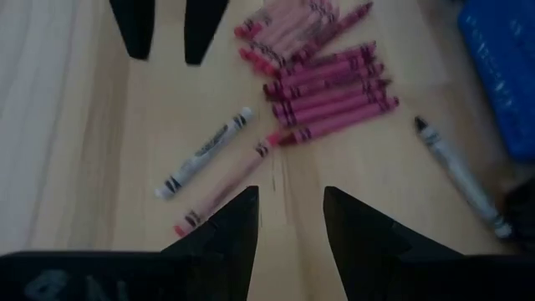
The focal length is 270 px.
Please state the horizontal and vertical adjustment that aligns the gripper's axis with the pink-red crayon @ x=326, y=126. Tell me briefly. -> 0.028 meters right and 0.009 meters up should do it.
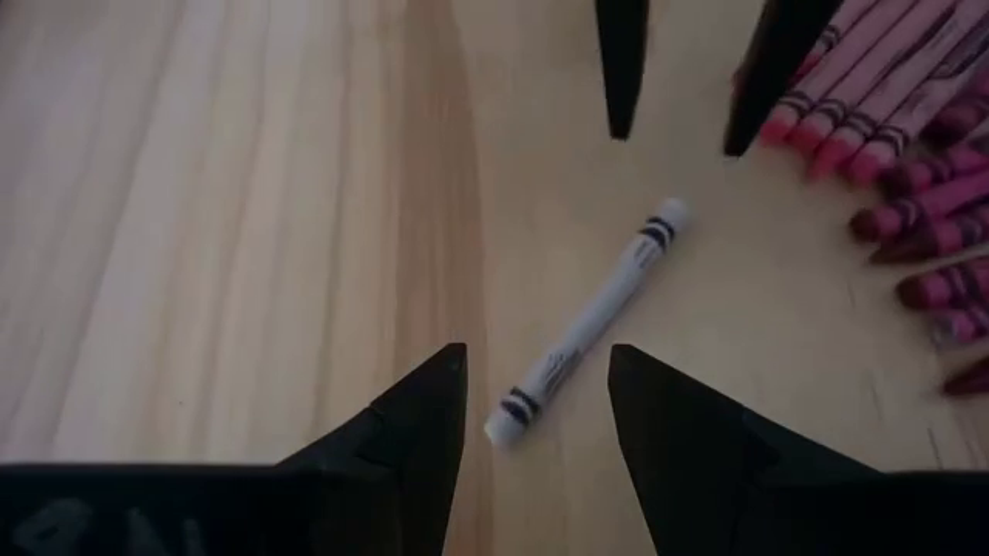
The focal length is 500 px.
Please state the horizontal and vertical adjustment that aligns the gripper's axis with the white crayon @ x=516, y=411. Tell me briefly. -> 0.005 meters left and 0.021 meters down should do it.
